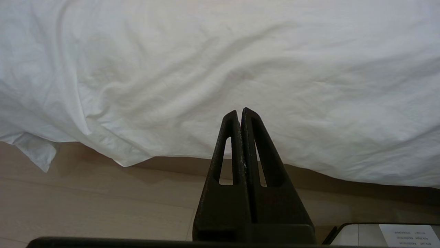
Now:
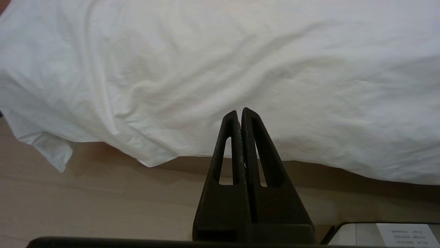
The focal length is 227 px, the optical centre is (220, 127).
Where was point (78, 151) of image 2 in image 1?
[63, 151]
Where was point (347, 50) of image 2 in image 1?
[306, 52]
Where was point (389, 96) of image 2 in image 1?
[348, 98]
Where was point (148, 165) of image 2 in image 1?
[123, 165]
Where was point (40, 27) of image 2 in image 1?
[13, 29]
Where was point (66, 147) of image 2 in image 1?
[49, 148]
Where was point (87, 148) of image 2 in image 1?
[75, 148]
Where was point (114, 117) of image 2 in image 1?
[86, 117]
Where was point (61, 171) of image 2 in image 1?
[45, 170]
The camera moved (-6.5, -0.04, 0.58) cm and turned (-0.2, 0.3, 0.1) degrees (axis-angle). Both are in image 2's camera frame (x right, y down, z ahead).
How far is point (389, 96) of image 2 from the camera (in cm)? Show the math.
Same point in image 1: (348, 98)
Lens distortion: small
With the camera's turn undone = (348, 98) rotated by (0.2, -0.3, -0.1) degrees = (346, 97)
Disparity in x = 346 - 389 = -43 px
Pixels from centre = 346 - 220 = 126 px
Depth = (focal length × move right - pixels from centre × move ahead) / disparity = (227 × (-6.5) - 126 × 0.58) / (-43) = (-1475.5 - 73.08) / (-43) = -1548.58 / (-43) = 36.0 cm
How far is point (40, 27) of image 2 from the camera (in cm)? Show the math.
Same point in image 1: (13, 29)
Lens distortion: small
With the camera's turn undone = (13, 29) rotated by (0.2, -0.3, -0.1) degrees = (10, 28)
Disparity in x = 10 - 40 = -30 px
Pixels from centre = 10 - 220 = -210 px
Depth = (focal length × move right - pixels from centre × move ahead) / disparity = (227 × (-6.5) - (-210) × 0.58) / (-30) = (-1475.5 - (-121.8)) / (-30) = -1353.7 / (-30) = 45.1 cm
